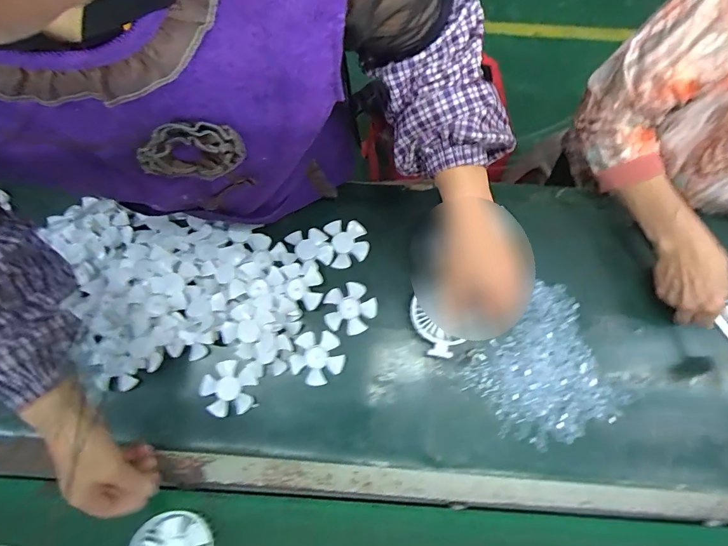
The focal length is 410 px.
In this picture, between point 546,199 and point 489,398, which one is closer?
point 489,398

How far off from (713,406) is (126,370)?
0.80 m

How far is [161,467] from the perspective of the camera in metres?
0.52

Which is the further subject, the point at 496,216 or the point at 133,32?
the point at 496,216

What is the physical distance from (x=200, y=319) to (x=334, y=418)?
22.4 centimetres

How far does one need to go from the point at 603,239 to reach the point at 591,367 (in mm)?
192

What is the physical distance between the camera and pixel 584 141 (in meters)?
0.58

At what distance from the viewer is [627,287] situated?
0.59 m

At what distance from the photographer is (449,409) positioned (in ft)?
1.81

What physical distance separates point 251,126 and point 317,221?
312 millimetres

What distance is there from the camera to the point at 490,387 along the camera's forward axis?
1.806ft

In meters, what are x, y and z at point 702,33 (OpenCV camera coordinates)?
(0.363, -0.257, 0.436)

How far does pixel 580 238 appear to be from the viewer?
2.010ft

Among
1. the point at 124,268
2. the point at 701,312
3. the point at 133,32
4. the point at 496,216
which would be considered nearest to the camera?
the point at 133,32

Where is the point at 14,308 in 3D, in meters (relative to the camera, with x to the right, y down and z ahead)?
(-0.321, 0.032, 0.378)

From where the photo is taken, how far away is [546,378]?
547 millimetres

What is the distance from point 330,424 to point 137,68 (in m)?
0.45

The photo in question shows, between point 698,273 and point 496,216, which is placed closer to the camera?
point 496,216

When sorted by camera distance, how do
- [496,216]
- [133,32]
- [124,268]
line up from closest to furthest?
[133,32], [496,216], [124,268]

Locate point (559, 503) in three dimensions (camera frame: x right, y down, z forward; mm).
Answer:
(254, 301, 534)

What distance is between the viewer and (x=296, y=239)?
59.4 cm

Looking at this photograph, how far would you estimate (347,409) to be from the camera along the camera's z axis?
0.55 m

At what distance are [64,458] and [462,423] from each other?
17.60 inches
